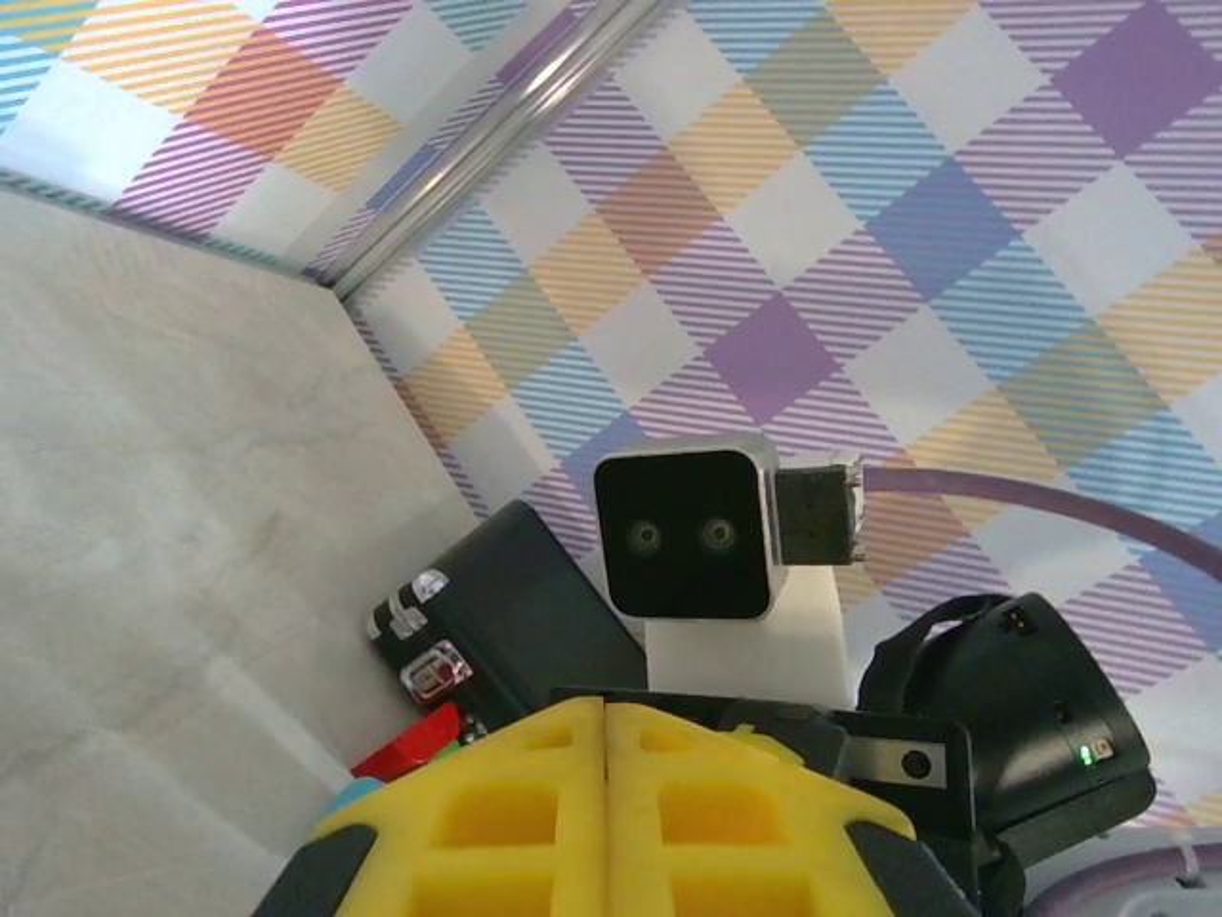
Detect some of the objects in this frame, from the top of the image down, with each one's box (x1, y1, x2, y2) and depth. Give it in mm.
black case: [367, 501, 647, 730], 503 mm
red plastic object: [351, 701, 462, 781], 399 mm

